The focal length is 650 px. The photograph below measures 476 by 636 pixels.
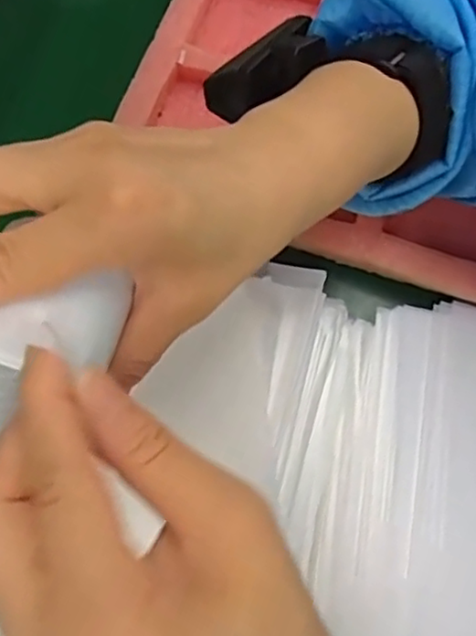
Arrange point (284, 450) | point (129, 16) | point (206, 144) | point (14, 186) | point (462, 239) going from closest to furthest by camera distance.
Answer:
point (14, 186), point (206, 144), point (284, 450), point (462, 239), point (129, 16)

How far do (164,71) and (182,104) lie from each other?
0.03 meters

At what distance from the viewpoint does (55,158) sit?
197mm

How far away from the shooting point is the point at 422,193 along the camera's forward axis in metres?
0.33

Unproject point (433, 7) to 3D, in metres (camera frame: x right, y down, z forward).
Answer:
(0.086, -0.137, 0.282)

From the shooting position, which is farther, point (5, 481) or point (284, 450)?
point (284, 450)

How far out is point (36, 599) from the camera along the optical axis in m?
0.17

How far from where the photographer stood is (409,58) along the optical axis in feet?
0.97

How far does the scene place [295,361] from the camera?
362 mm

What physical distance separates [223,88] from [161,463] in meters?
0.19

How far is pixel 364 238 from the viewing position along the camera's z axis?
374mm

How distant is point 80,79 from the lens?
1.877 feet

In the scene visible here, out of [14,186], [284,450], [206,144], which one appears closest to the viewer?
[14,186]

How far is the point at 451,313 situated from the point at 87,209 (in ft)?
0.84

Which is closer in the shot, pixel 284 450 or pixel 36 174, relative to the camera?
pixel 36 174

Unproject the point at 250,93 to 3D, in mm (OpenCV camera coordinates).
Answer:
(6, -108, 304)

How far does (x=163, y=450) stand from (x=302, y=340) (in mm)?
183

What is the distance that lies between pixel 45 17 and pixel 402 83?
368 millimetres

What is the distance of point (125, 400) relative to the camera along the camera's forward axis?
193mm

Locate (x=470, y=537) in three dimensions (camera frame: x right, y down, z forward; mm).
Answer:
(115, 108, 361)

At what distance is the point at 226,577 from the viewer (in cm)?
18.6

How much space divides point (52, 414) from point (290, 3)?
360 mm

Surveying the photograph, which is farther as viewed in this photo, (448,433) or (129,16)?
(129,16)
